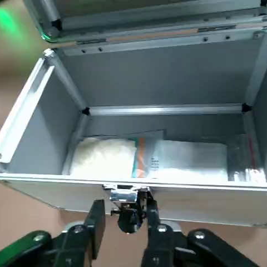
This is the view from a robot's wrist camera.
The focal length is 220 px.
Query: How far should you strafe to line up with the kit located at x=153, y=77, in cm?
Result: 2.8 cm right
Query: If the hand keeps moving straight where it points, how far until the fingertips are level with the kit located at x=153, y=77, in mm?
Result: about 123 mm
